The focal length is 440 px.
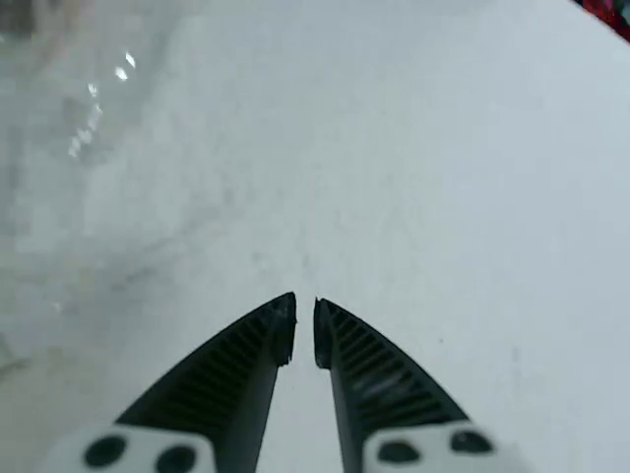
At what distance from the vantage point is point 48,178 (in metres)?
0.18

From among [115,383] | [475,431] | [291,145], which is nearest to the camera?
[475,431]

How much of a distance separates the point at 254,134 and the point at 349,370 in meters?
0.17

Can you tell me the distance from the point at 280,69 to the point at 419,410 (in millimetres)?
219

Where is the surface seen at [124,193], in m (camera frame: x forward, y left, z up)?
(0.196, 0.088, 0.019)

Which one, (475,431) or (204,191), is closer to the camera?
(475,431)

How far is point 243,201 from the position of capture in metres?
0.22

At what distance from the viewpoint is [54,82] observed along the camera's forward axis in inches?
7.70

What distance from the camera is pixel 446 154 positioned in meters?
0.30

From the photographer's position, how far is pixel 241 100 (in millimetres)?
238

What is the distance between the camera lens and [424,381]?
0.309ft

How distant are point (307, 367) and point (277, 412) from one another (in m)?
0.02

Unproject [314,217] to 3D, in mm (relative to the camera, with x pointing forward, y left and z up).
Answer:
(235, 5, 10)

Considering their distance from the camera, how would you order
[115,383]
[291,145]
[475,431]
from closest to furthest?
[475,431]
[115,383]
[291,145]

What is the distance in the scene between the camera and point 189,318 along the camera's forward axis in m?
0.19

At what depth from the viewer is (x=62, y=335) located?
0.17m

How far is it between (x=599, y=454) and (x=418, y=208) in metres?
0.19

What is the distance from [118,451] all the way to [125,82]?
0.19m

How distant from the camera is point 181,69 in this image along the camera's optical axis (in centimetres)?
22.7

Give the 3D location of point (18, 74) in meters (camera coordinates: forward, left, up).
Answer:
(0.185, 0.128, 0.068)

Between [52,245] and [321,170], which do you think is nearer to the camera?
[52,245]

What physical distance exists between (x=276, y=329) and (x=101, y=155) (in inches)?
5.15

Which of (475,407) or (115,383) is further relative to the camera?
(475,407)
